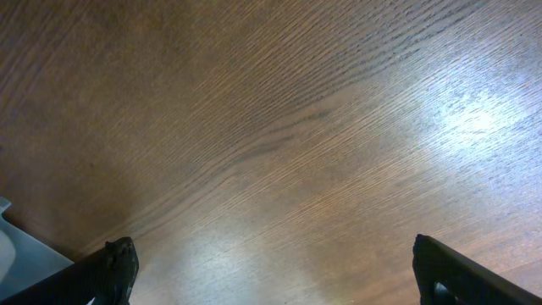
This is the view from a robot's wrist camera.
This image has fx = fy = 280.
Q1. Is the point at (72, 156) more than 10 centimetres from where the picture was taken?
A1. Yes.

Q2. how far is the container at (17, 246) from the point at (455, 45) in real life
A2. approx 49.0 centimetres

Q3. what is distance of the point at (381, 252) to the camera
A3. The camera is 30.2 centimetres from the point at (381, 252).

Q4. How far from the point at (232, 91) is the point at (429, 196)?
A4. I'd say 20.7 centimetres.

Q5. is the point at (341, 257) closer than 50 centimetres to the camera
A5. Yes.

Q6. What's the depth to the point at (232, 91)?
A6. I'd say 21.8 centimetres.

Q7. what depth is the container at (17, 246) at
A7. It's 32.6 centimetres away.

Q8. Is the distance from the camera to the point at (429, 196) smaller than the distance from the camera to the point at (455, 45)?
A8. No.

